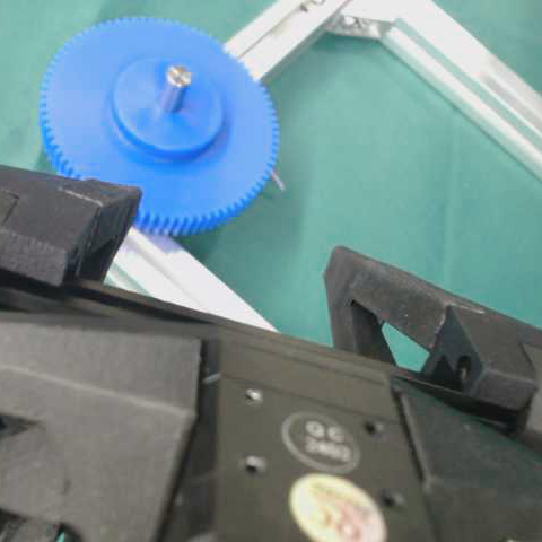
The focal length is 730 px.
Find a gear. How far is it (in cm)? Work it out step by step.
Pixel: (159, 124)
Edges: (58, 52), (260, 192)
Apparent span = sqrt((260 - 58)^2 + (192 - 52)^2) = 246 px
Real span: about 11.8 cm
Distance from the camera = focal length * real span / apparent span = 730 * 11.8 / 246 = 35.0 cm
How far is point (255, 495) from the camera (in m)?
0.078
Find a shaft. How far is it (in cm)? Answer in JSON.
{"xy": [174, 86], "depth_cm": 32.9}
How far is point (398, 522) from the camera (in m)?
0.080
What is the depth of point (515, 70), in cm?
48.7
